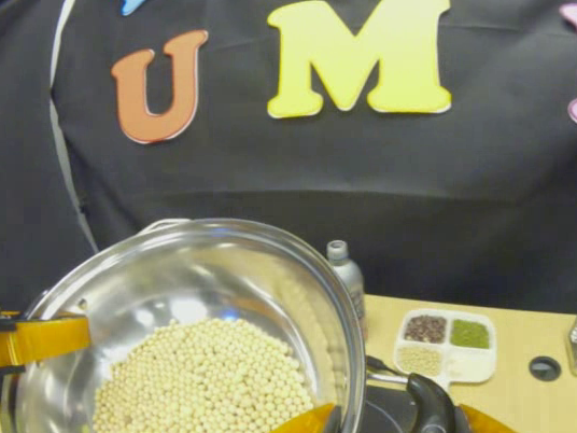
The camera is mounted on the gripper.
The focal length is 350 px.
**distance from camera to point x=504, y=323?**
Roughly 0.480 meters.

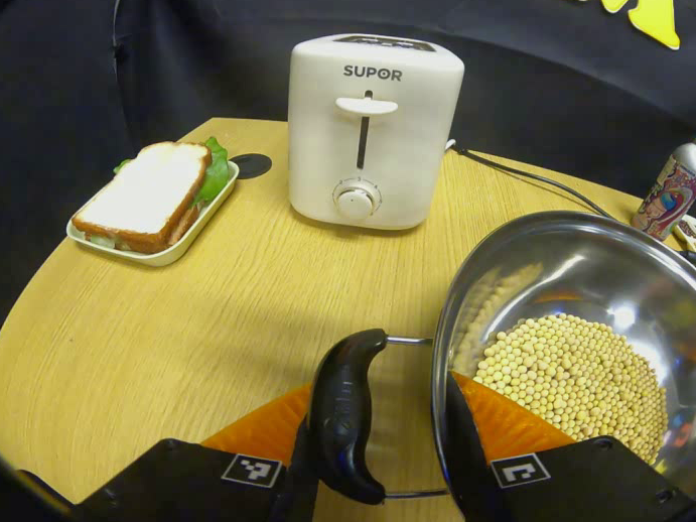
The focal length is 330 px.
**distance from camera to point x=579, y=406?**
Roughly 0.140 meters.

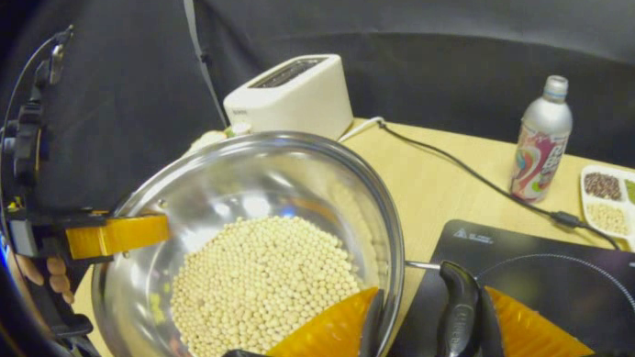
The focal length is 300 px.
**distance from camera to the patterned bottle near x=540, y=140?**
Roughly 0.274 meters.

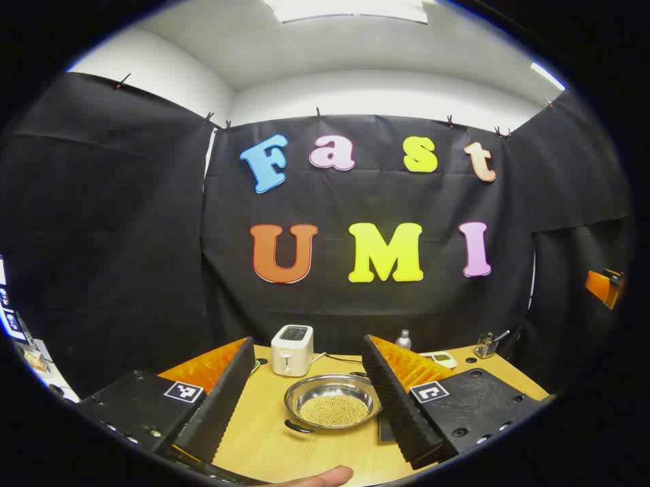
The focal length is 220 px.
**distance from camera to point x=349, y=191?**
Roughly 0.950 meters.

